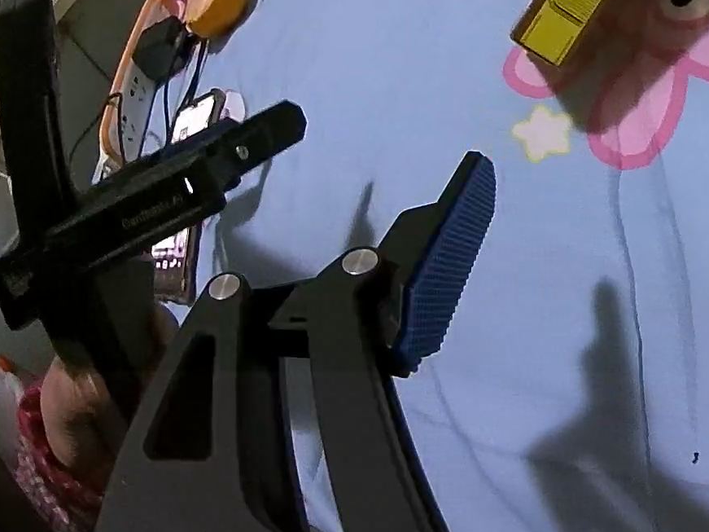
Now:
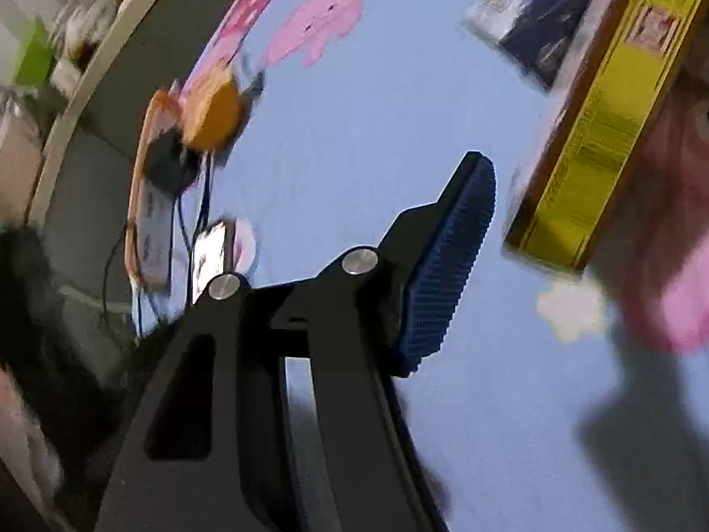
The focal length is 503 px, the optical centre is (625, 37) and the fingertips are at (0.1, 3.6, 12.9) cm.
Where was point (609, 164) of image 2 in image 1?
out of view
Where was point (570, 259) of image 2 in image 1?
[556, 57]
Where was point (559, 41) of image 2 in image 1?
out of view
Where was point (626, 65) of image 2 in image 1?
out of view
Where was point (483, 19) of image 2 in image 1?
out of view
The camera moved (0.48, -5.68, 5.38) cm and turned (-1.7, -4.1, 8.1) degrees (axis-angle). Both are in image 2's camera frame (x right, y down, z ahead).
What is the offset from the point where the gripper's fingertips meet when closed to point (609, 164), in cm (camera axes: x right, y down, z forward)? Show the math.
Same point in image 1: out of view, so can't triangulate
Depth by eye: about 12.4 cm
Right of the camera = (x - centre x) * depth / focal length = (609 - 625) * 12.4 / 503 = -0.4 cm
Down from the camera = (y - centre y) * depth / focal length = (164 - 37) * 12.4 / 503 = 3.1 cm
Offset = (right, down, depth) - fingertips = (-0.4, 3.1, 12.4) - (0.1, 3.6, 12.9) = (-0.5, -0.5, -0.5) cm
If I closed now, would that point be between the fingertips? yes
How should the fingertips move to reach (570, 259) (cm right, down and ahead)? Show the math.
Same point in image 1: (556, 57)
Lens distortion: too large to triangulate
Depth by eye: about 12.5 cm
Right of the camera: about -1.5 cm
Down from the camera: about 6.0 cm
Offset = (right, down, depth) - fingertips = (-1.5, 6.0, 12.5) - (0.1, 3.6, 12.9) = (-1.6, 2.4, -0.4) cm
If I closed now, would that point be between the fingertips? no
